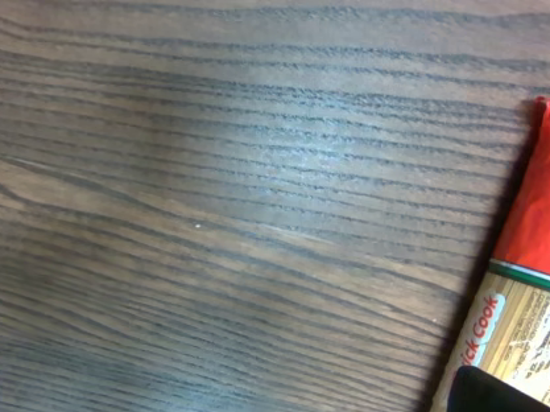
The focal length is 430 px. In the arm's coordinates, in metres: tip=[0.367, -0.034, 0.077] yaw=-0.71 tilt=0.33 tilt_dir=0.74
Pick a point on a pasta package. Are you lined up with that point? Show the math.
Pasta package: pixel (549, 329)
Spot straight below the gripper: (205, 293)
Error right in the picture ≈ 0.135 m
Error up in the picture ≈ -0.008 m
Picture right, in the arm's axes = (cos(yaw), sin(yaw)) = (cos(-0.71), sin(-0.71)) = (0.758, -0.652)
Picture up, in the arm's axes = (-sin(yaw), cos(yaw)) = (0.652, 0.758)
Move = error right × picture right + error up × picture up = 0.135 × (0.758, -0.652) + (-0.008) × (0.652, 0.758) = (0.097, -0.094) m
Target = tip + move = (0.367, -0.034) + (0.097, -0.094) = (0.464, -0.128) m
Length of the move = √(0.097² + (-0.094)²) = 0.135 m
Lined up (within 0.02 m)? 0.135 ≥ 0.02, so no
